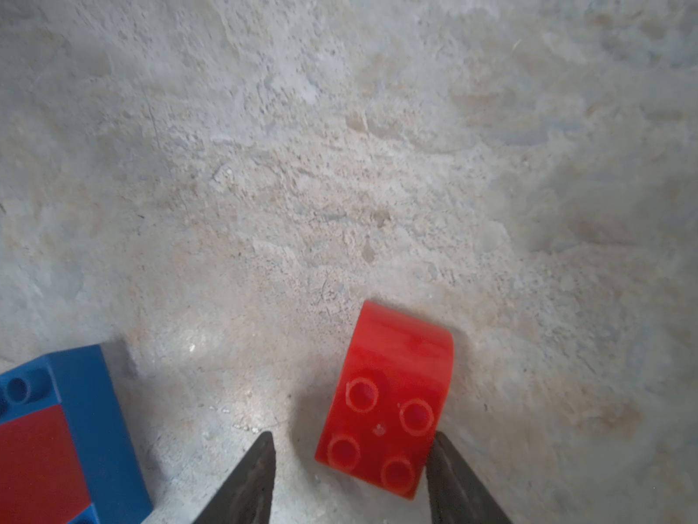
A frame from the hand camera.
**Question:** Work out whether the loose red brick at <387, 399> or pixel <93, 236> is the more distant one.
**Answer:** Pixel <93, 236>

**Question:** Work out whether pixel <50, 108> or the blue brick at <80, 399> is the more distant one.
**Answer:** Pixel <50, 108>

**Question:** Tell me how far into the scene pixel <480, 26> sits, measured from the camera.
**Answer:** About 11.3 centimeters

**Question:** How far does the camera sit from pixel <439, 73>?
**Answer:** About 11.3 centimeters

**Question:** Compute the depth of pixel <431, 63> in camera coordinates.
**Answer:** About 11.3 centimeters

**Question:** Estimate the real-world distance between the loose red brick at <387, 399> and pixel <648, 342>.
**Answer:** About 9.5 centimeters

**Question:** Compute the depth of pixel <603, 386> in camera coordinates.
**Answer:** About 9.9 centimeters

